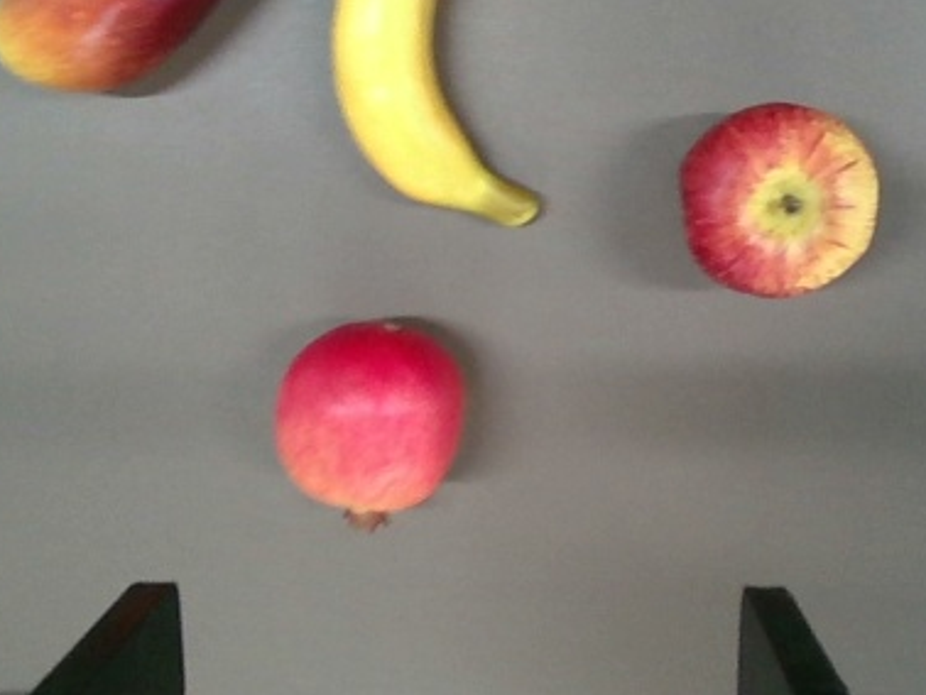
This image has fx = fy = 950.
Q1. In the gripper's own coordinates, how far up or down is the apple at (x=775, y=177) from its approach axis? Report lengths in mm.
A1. 83 mm up.

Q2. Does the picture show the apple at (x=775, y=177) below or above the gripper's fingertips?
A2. Above.

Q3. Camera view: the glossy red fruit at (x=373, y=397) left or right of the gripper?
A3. Left.

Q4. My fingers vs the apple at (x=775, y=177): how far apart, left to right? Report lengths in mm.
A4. 101 mm to the right.

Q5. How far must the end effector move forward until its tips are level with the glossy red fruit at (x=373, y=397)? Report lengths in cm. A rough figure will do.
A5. About 20 cm.

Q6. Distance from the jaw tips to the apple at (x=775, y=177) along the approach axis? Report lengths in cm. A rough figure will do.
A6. About 18 cm.

